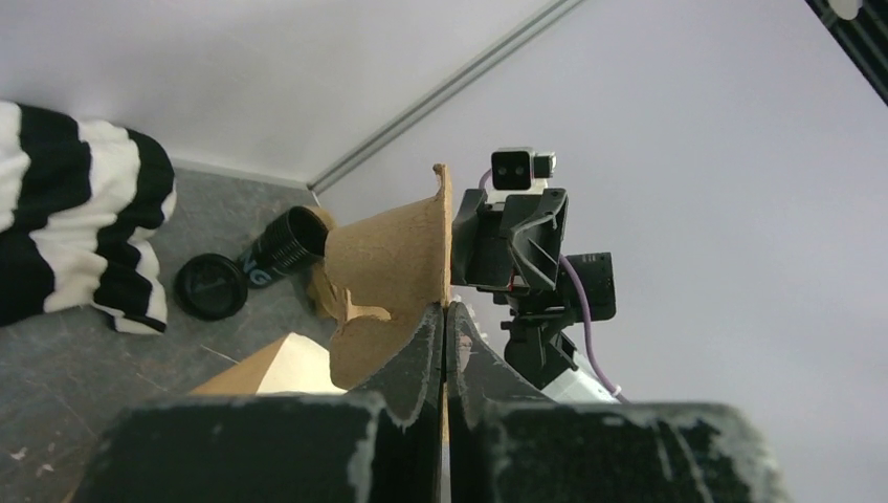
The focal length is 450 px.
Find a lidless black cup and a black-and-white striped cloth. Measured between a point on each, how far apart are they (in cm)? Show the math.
Lidless black cup: pixel (285, 250), depth ≈ 64.9 cm
Black-and-white striped cloth: pixel (87, 180), depth ≈ 48.8 cm
Offset in the image plane ≈ 17.6 cm
Depth offset = 64.9 - 48.8 = 16.1 cm
Straight-line distance = √(offset in the image plane² + depth offset²) = √(17.6² + 16.1²) = 23.9 cm
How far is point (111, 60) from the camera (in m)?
0.528
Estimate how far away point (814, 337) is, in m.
0.704
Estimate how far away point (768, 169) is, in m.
0.722
